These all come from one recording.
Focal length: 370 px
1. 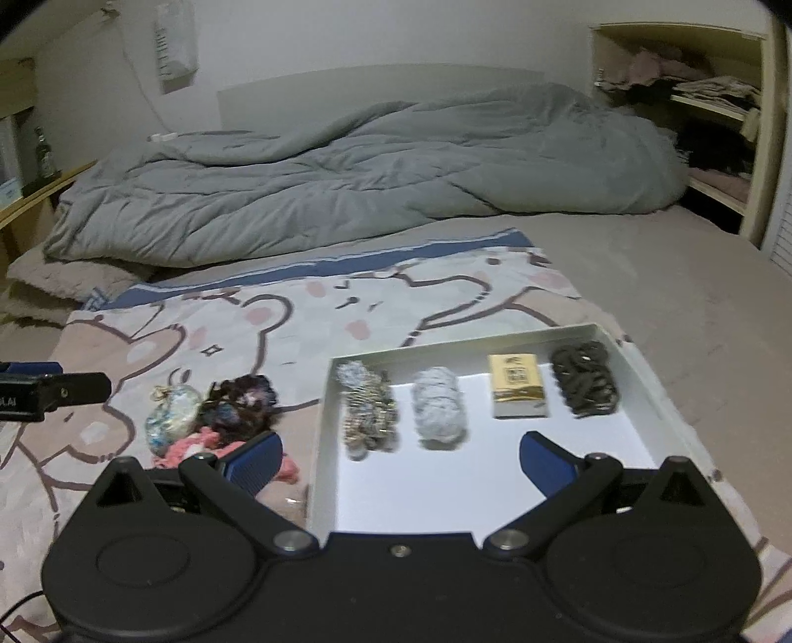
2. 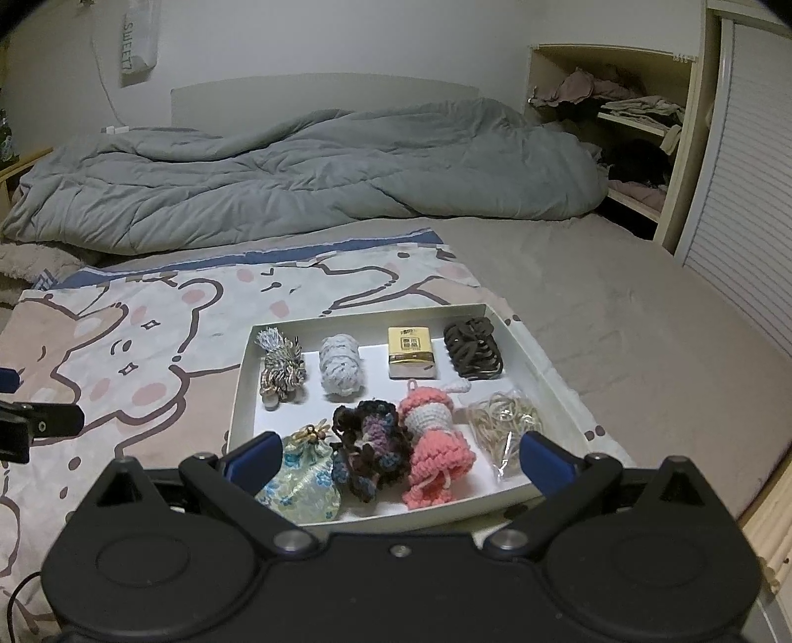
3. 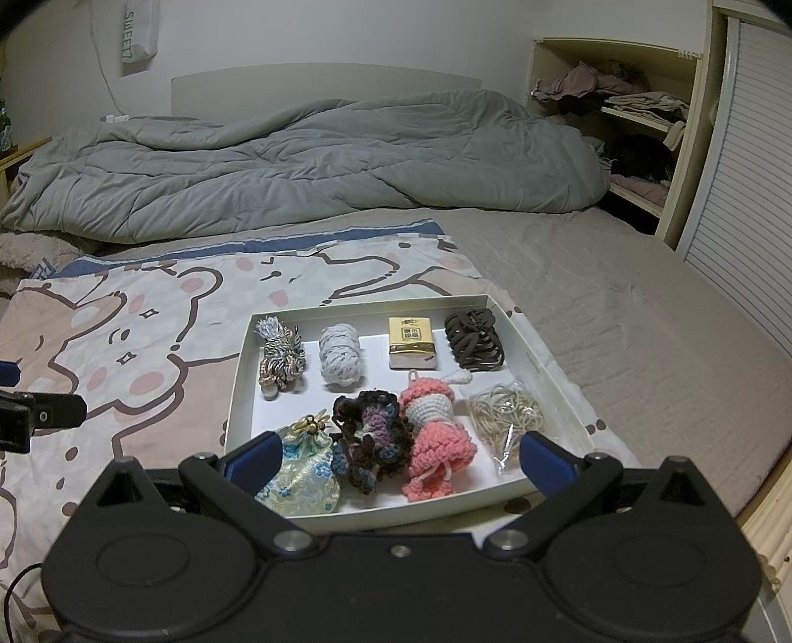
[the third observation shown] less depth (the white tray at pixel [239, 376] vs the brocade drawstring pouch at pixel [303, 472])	The brocade drawstring pouch.
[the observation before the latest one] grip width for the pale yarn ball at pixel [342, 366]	4.9 centimeters.
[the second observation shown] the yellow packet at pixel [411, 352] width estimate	5.3 centimeters.
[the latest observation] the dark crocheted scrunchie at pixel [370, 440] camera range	27.9 centimeters.
